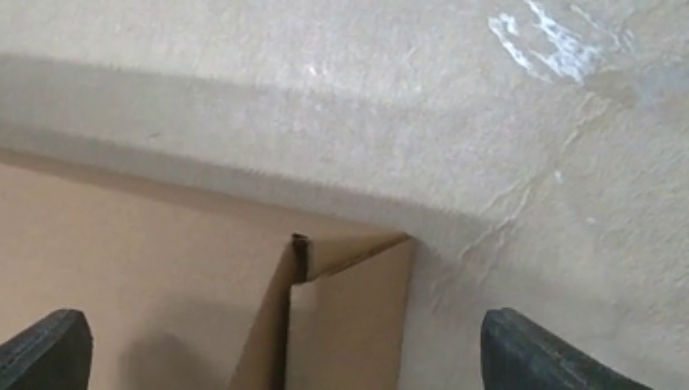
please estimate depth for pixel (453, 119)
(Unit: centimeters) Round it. 19
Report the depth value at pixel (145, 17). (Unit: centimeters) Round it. 23
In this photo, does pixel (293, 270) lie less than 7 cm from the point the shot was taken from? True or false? False.
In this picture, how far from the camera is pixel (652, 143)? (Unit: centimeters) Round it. 17
